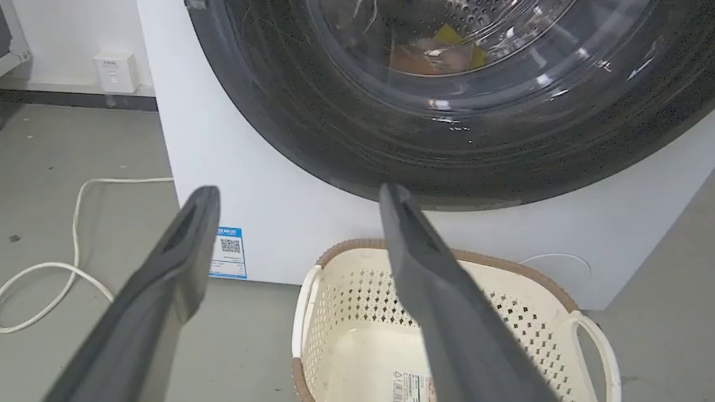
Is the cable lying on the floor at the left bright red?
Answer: No, the cable is white.
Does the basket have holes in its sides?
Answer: Yes, it does.
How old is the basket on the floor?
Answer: The age of the basket cannot be determined from the photo.
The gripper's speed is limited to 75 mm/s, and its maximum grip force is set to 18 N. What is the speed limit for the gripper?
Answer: The gripper's speed is limited to 75 mm/s.
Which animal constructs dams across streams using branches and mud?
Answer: The beaver constructs dams across streams using branches and mud.
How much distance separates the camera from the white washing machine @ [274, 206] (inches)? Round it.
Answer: 20 inches
